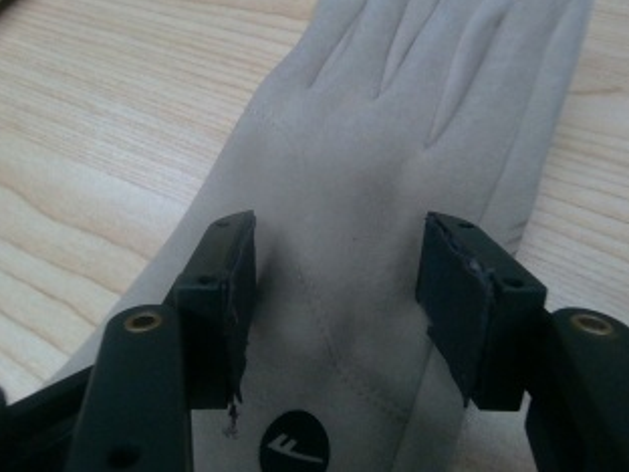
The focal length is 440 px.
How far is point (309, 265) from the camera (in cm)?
9.9
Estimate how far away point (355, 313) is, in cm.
9.4
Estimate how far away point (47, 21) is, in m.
0.168
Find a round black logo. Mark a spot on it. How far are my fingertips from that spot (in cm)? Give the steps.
Where the fingertips would meet: at (330, 255), depth ≈ 11.2 cm
Round black logo: at (295, 442), depth ≈ 8.5 cm
Forward = object depth - fingertip depth = 8.5 - 11.2 = -2.7 cm
Right of the fingertips ≈ -0.9 cm
Down from the fingertips ≈ 3.5 cm
Distance = sqrt(forward^2 + right^2 + down^2) = sqrt((-2.7)^2 + (-0.9)^2 + 3.5^2) = 4.5 cm
